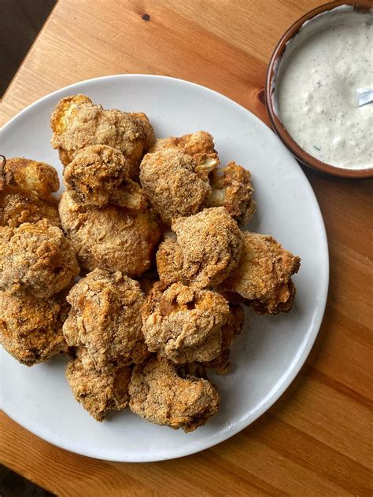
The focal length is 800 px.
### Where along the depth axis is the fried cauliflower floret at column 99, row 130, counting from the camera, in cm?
Roughly 51.1 cm.

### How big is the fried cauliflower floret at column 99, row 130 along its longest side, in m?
close to 0.068 m

